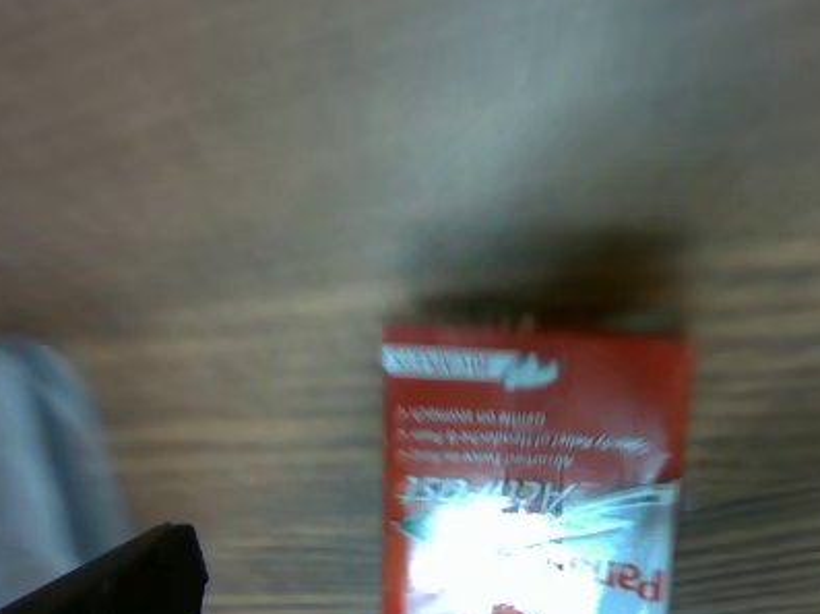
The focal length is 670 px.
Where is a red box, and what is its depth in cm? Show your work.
Pixel: (535, 414)
Opposite edges: (384, 497), (675, 510)
Size in the image = sqrt((675 - 384)**2 + (510 - 497)**2) = 291 px
Real size ~ 6.8 cm
Depth = focal length * real size / size in the image = 670 * 6.8 / 291 = 15.7 cm
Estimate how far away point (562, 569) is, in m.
0.16
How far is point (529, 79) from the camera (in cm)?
17.9
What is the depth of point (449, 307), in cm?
19.2
